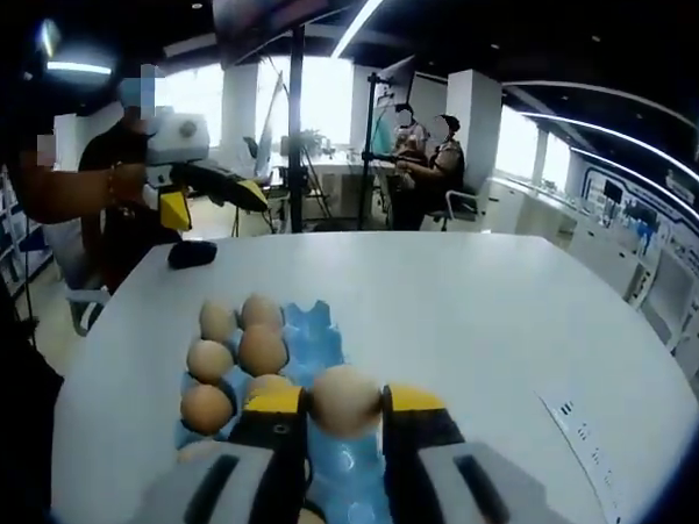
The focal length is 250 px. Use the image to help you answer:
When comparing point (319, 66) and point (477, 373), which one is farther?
point (319, 66)

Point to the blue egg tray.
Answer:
(319, 370)

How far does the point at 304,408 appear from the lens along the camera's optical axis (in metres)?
0.088

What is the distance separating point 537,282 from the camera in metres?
0.398

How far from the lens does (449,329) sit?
278mm

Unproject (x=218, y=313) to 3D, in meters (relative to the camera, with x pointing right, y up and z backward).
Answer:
(-0.127, -0.049, -0.208)

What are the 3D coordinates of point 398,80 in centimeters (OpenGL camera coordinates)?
(31.8, 117.6, -123.8)

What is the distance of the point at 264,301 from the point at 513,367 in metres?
0.285

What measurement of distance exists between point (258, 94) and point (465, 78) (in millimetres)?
3427

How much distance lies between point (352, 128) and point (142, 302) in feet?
13.917

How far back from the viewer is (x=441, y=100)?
3560 millimetres

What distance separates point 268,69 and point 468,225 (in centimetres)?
395.9

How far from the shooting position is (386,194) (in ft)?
6.272

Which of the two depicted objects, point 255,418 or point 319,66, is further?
point 319,66

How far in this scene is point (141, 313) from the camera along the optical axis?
0.803 feet

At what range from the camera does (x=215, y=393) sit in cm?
13.5

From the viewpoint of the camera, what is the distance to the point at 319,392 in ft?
0.341

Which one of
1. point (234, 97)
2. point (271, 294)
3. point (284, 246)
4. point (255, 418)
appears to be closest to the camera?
point (255, 418)
